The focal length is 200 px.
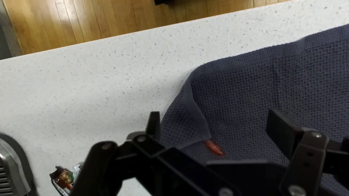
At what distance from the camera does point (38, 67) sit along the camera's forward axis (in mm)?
346

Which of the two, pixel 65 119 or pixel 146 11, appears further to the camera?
pixel 146 11

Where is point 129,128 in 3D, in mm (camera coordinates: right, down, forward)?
(-82, 57, 350)

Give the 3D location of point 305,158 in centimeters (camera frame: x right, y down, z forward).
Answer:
(5.6, 2.7, 8.7)

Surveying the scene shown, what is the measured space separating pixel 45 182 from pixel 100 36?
99.1cm

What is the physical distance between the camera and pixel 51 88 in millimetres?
353

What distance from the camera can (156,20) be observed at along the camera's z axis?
1.138 meters

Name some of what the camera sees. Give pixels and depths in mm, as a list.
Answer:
- small red tag (215, 147): 327 mm

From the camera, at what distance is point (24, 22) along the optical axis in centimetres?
128.4

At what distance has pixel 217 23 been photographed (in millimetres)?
279

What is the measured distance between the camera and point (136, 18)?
115.6cm

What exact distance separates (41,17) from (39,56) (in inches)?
46.79

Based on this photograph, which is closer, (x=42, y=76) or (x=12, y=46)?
(x=42, y=76)

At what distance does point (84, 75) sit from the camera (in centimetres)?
33.5

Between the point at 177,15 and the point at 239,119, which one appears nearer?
the point at 239,119

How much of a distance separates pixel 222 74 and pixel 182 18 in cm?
91.0

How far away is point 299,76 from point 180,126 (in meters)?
0.187

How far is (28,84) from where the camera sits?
0.359m
